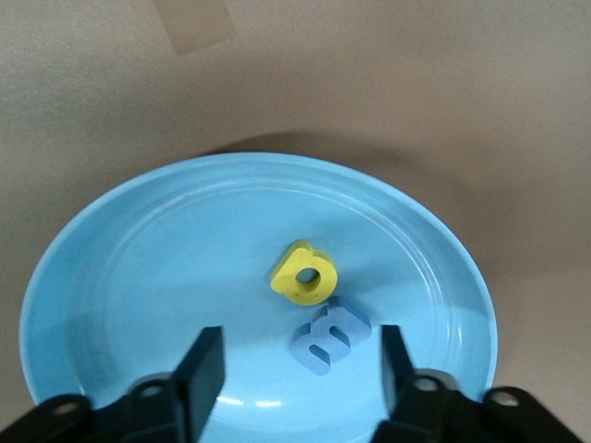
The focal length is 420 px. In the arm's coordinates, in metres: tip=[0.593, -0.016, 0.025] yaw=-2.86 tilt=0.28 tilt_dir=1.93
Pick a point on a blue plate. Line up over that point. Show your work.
Blue plate: pixel (170, 256)
Where the gripper would land: (304, 302)
Gap right in the picture: about -0.056 m
Gap up in the picture: about 0.026 m
Picture right, in the arm's axes = (cos(yaw), sin(yaw)) = (cos(-2.86), sin(-2.86)) = (-0.961, -0.278)
Picture up, in the arm's axes = (-sin(yaw), cos(yaw)) = (0.278, -0.961)
Move = gap right * picture right + gap up * picture up = -0.056 * (-0.961, -0.278) + 0.026 * (0.278, -0.961) = (0.061, -0.009) m
Target = tip + move = (0.593, -0.016) + (0.061, -0.009) = (0.654, -0.025) m
Distance to move = sqrt(0.061^2 + (-0.009)^2) = 0.062 m
Lined up before moving (within 0.02 m)? 0.062 >= 0.02, so no
